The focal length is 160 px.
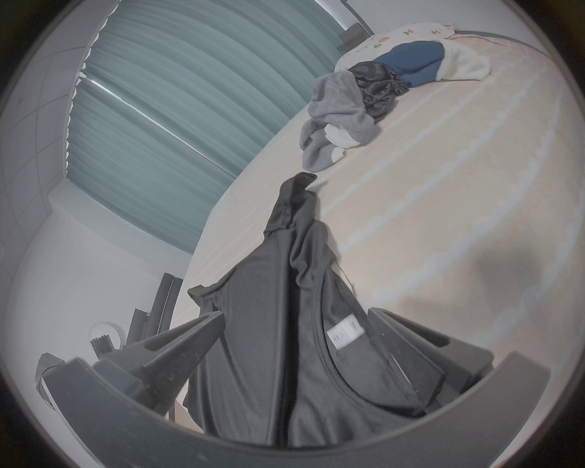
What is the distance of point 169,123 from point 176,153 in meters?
0.310

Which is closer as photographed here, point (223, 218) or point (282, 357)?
point (282, 357)

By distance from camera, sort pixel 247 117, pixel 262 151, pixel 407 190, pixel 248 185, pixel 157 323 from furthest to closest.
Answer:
pixel 157 323, pixel 247 117, pixel 262 151, pixel 248 185, pixel 407 190

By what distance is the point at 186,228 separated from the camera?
76.29 inches

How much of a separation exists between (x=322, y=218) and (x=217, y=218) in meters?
0.853

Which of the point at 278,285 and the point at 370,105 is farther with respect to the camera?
the point at 370,105

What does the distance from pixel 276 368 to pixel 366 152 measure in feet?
1.108

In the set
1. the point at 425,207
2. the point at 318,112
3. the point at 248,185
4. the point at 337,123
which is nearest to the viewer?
the point at 425,207

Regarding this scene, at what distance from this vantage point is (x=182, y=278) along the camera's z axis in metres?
2.045

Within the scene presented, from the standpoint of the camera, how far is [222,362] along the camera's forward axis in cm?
23.5

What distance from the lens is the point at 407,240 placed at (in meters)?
0.135

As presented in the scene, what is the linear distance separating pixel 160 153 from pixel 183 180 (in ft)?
1.258

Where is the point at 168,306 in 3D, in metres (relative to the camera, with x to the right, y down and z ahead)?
(-1.671, 0.975, 1.673)

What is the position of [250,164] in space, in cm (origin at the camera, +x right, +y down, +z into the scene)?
(-29.9, -51.2, 107.1)

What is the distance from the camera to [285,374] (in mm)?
140

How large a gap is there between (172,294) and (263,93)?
2592 mm

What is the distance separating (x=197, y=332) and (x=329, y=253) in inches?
6.01

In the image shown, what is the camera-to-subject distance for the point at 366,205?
19.2 cm

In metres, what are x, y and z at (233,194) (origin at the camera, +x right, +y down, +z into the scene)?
(-0.356, -0.243, 0.913)

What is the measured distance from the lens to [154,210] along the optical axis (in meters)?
1.658

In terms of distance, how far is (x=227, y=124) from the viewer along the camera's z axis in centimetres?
115.0

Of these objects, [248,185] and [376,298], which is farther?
[248,185]

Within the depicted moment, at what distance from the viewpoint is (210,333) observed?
7.5 centimetres
